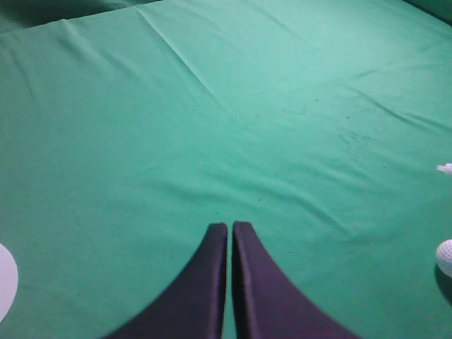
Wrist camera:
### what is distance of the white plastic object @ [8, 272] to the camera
32.7 cm from the camera.

